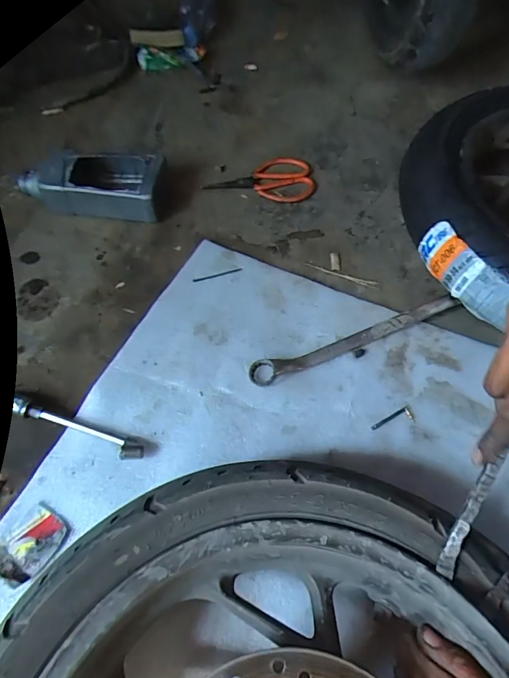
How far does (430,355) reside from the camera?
1.710ft

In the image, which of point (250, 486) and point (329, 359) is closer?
point (250, 486)

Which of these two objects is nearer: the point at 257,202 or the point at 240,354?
the point at 240,354

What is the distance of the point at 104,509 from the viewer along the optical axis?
1.404ft

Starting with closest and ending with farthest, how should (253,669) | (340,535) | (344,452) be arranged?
(253,669) → (340,535) → (344,452)

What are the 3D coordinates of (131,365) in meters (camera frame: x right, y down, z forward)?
(-0.151, 0.032, 0.506)

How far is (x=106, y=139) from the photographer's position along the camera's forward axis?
0.73 m

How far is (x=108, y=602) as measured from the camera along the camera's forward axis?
299 millimetres

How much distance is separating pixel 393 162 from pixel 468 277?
329mm

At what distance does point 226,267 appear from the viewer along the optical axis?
60.0 centimetres

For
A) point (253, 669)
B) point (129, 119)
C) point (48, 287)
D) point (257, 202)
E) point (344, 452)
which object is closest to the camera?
point (253, 669)

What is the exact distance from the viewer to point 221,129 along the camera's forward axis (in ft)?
2.56

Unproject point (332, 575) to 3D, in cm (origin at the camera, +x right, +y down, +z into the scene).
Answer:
(6.5, 19.8, 34.3)

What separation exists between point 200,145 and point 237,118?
10.8 centimetres

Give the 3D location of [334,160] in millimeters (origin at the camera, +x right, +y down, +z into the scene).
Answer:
(140, -313, 718)

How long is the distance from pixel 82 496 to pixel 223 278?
0.33 metres

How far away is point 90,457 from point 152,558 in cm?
18.1

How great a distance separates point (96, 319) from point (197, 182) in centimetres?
28.8

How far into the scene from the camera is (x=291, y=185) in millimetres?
691

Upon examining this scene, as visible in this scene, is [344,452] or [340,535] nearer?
[340,535]

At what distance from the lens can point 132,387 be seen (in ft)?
1.62

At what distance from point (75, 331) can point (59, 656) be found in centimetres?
36.0

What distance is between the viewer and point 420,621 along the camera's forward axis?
32.4 centimetres
